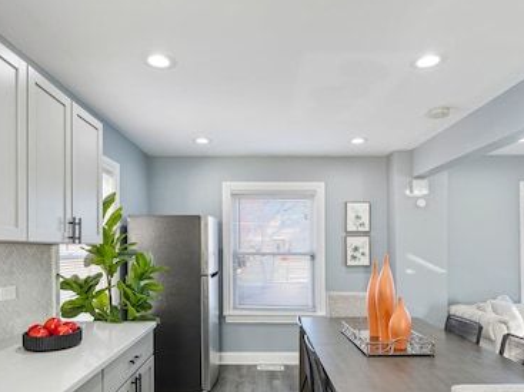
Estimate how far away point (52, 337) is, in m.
2.03
